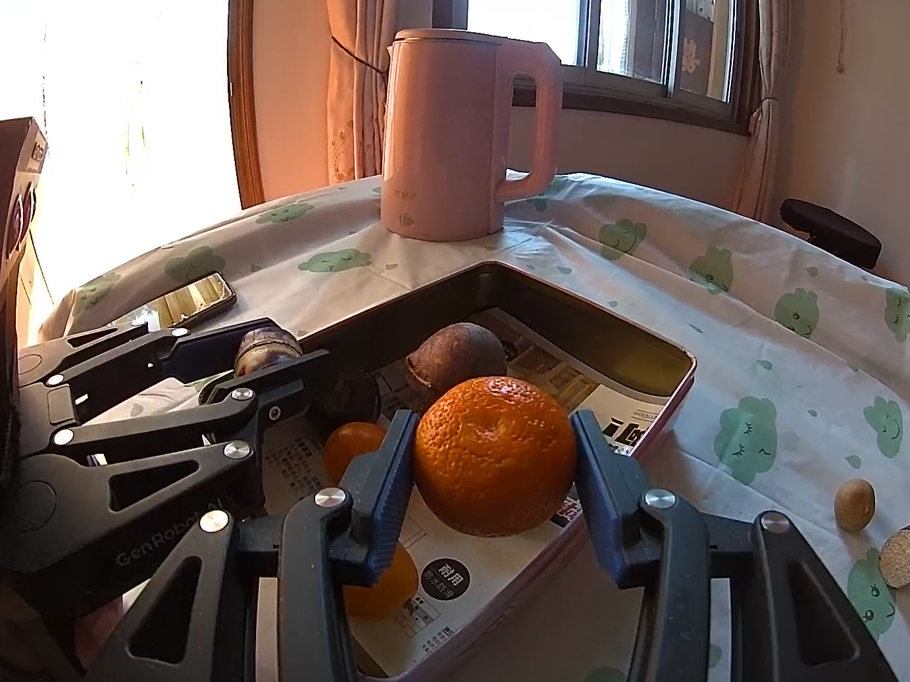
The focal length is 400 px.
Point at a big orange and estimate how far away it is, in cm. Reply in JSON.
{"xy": [495, 454], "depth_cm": 9.3}
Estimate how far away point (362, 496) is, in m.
0.078
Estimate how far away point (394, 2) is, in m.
0.720
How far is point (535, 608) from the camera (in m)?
0.124
